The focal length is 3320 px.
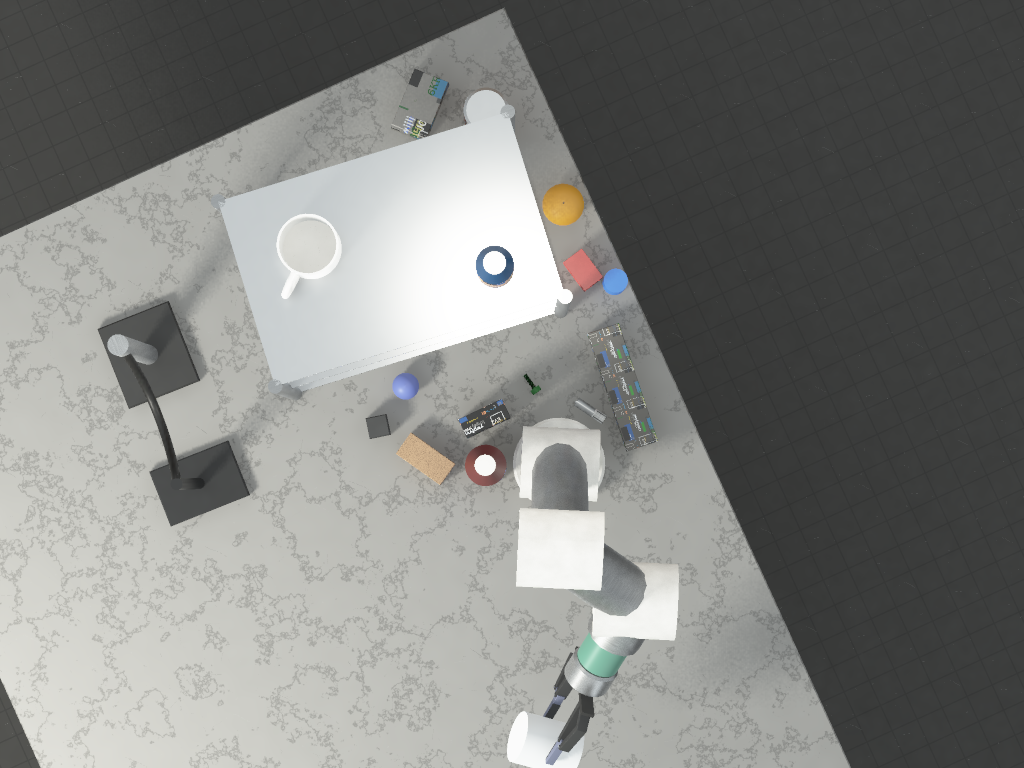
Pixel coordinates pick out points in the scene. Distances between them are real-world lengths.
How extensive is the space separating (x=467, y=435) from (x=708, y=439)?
89.7 cm

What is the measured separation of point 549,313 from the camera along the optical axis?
4935 millimetres

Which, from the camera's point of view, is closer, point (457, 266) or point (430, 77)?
point (457, 266)

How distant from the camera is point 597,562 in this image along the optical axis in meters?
4.362

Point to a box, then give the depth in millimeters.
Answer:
(425, 458), 4913 millimeters

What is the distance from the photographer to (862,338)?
566.4 centimetres

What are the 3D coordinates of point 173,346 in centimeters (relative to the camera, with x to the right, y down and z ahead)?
(-50.2, -5.6, 492.8)

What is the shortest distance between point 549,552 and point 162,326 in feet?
2.820

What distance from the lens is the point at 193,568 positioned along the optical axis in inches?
194.27

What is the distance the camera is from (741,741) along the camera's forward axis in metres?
4.928

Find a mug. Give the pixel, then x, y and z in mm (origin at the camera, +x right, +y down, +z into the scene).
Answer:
[539, 742], at (39, 505, 4677)

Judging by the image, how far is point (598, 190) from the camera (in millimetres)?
5671

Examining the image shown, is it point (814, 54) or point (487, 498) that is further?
point (814, 54)

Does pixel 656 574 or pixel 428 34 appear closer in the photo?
pixel 656 574

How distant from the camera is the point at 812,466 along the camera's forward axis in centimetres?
565.8

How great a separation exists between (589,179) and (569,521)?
55.05 inches

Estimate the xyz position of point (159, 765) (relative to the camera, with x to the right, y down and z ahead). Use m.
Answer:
(-0.523, 0.566, 4.927)

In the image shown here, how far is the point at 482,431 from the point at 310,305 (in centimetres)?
49.8

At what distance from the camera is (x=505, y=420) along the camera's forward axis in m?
4.909
